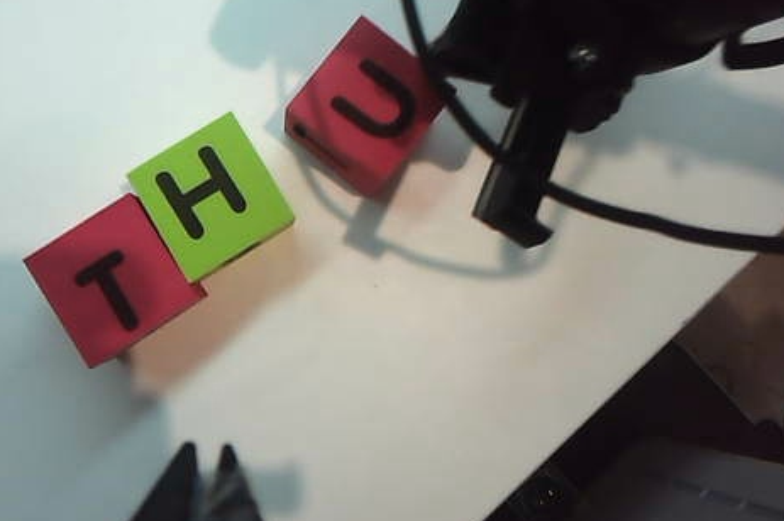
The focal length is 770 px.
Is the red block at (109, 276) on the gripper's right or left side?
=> Should be left.
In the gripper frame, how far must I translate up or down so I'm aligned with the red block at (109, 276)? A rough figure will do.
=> It's 107 mm down in the gripper's frame.
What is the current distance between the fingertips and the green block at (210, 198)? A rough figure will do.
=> About 218 mm.
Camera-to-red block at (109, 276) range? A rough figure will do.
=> It's roughly 306 mm from the lens.
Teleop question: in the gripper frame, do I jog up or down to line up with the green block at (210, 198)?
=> Move the gripper down.
